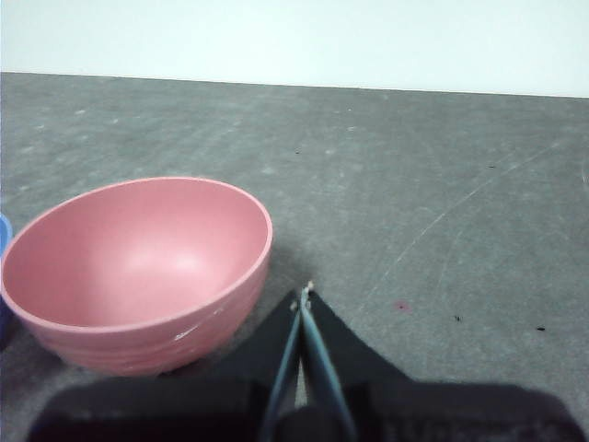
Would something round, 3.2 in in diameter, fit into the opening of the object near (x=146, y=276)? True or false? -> true
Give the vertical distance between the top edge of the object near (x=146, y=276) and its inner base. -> 3.0 in
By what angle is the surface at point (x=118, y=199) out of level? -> 70 degrees
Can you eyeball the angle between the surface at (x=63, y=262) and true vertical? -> 20 degrees
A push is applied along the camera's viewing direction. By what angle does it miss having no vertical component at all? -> 34 degrees
